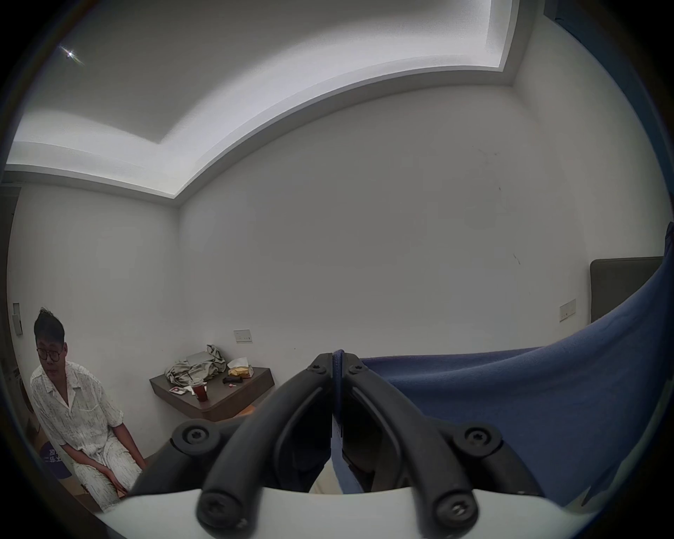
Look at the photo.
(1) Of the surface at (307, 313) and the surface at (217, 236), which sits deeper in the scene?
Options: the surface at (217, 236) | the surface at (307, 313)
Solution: the surface at (217, 236)
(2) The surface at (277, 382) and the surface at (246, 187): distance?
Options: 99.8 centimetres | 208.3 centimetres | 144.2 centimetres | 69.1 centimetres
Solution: 144.2 centimetres
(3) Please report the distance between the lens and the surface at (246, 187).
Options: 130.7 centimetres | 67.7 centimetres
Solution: 130.7 centimetres
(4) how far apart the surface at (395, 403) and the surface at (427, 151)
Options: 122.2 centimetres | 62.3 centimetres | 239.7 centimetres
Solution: 122.2 centimetres
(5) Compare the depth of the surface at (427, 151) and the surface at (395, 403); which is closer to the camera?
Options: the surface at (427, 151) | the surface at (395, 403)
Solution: the surface at (395, 403)
